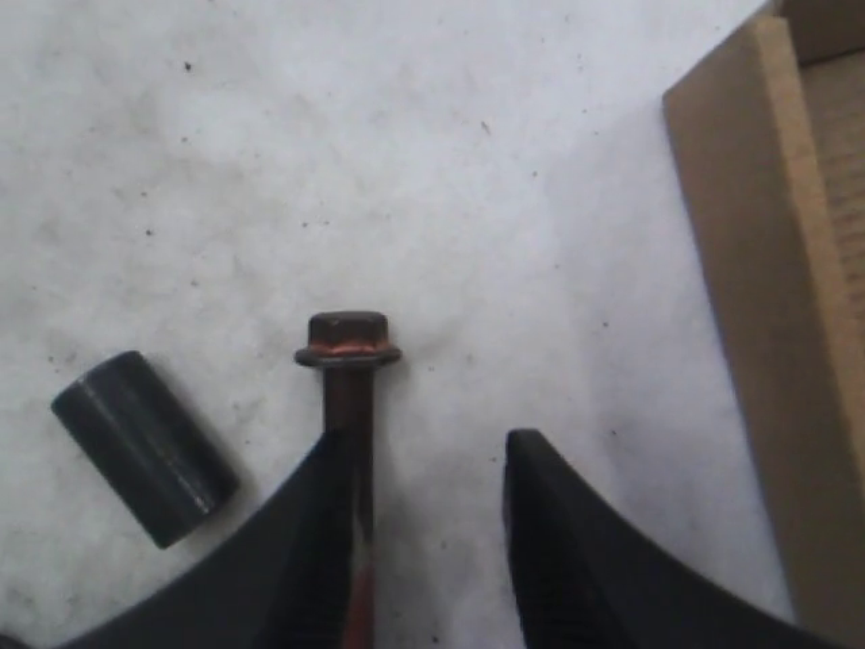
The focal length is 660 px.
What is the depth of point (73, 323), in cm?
13.3
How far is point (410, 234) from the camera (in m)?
0.138
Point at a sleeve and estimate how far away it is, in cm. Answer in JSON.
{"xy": [146, 446], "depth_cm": 11.8}
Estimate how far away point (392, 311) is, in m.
0.138
